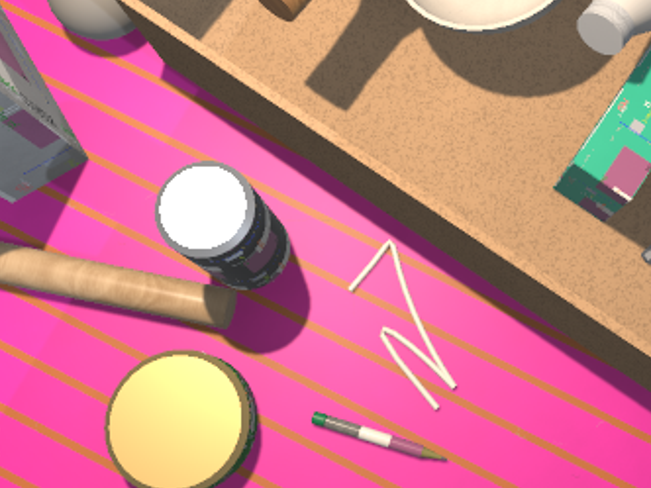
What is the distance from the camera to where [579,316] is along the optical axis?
61.5 centimetres

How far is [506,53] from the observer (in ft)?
2.445

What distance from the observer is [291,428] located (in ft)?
2.370

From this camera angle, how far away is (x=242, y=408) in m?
0.694

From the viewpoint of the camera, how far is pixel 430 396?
71.1 centimetres

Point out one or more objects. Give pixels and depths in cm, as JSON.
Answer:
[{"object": "pen", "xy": [373, 436], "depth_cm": 70.7}]

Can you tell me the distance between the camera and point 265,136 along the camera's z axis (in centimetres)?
75.8

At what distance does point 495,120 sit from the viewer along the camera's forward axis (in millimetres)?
738

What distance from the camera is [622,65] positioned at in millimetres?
734
